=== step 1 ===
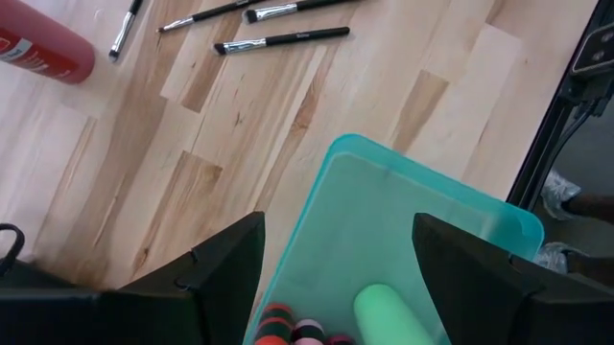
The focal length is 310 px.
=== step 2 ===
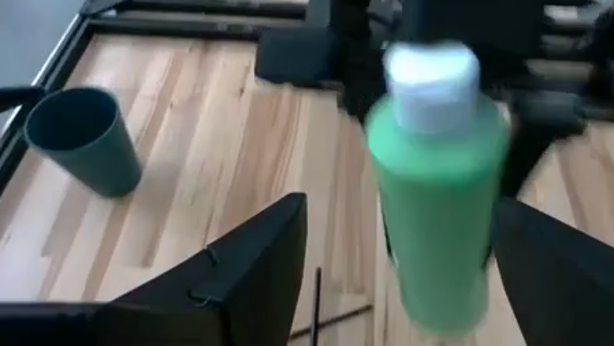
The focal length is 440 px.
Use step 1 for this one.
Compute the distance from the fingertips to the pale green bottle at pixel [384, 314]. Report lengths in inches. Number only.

7.0

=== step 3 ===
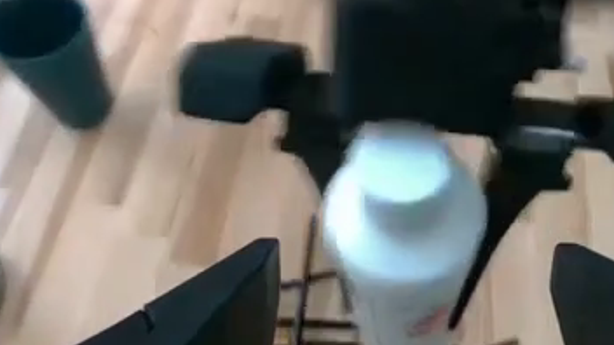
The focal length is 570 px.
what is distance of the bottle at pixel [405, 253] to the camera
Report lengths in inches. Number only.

6.2

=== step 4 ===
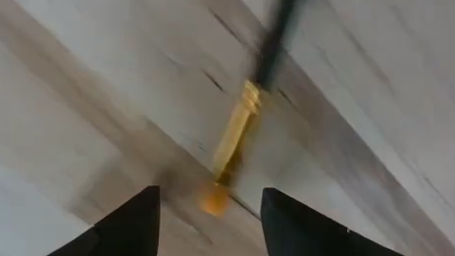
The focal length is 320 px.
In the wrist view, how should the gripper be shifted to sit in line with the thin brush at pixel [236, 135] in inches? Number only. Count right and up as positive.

0.3, 0.9

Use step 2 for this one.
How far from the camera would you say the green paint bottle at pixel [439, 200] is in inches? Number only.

5.6

